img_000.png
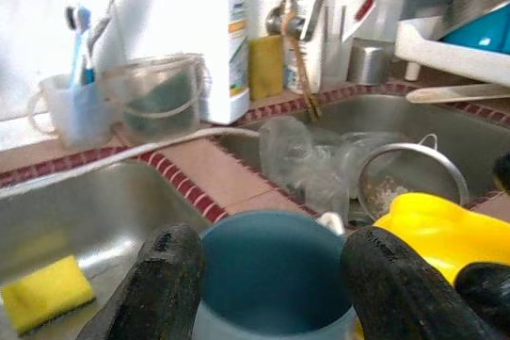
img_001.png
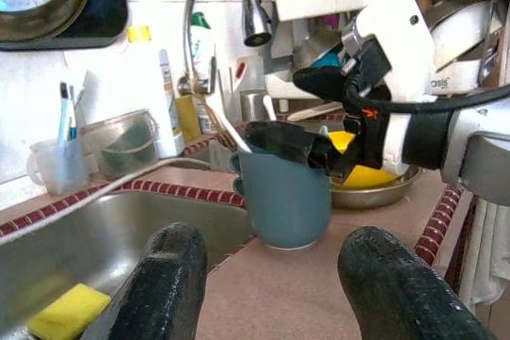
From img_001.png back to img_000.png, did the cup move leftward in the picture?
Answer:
Yes
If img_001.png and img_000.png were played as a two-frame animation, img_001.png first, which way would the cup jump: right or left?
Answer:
Left
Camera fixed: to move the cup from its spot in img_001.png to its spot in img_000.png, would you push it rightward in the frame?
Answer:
No
